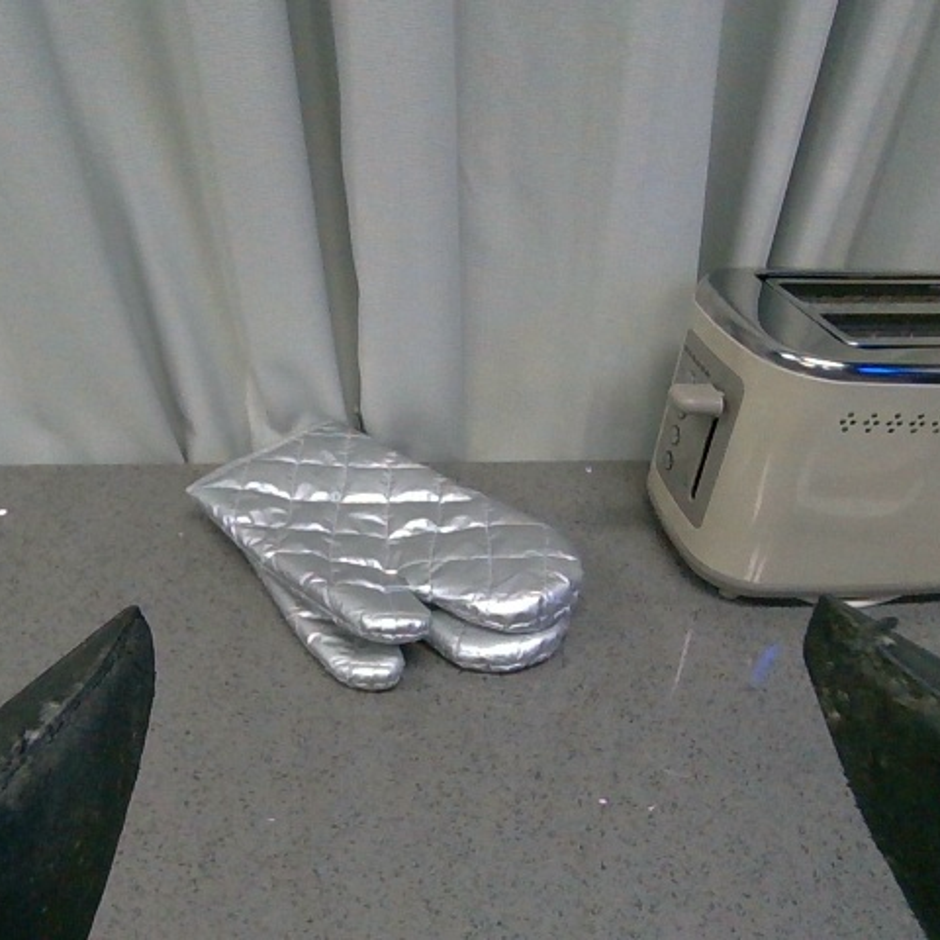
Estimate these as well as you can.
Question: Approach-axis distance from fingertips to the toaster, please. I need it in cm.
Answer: 32.4 centimetres

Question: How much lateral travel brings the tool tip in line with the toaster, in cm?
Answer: right by 25.0 centimetres

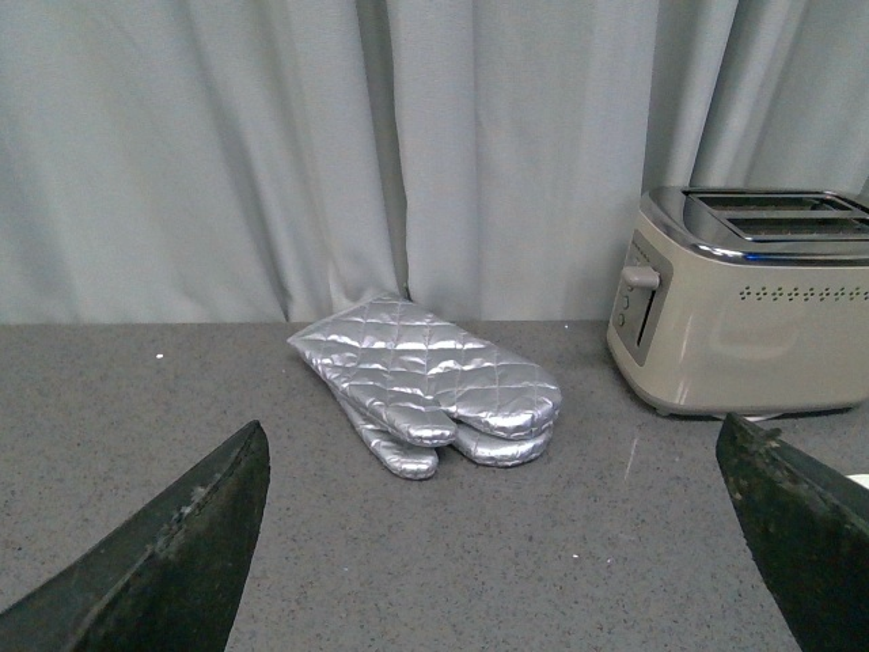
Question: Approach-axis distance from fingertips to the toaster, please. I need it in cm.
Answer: 32.4 centimetres

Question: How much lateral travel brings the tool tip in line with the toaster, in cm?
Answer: right by 25.1 centimetres

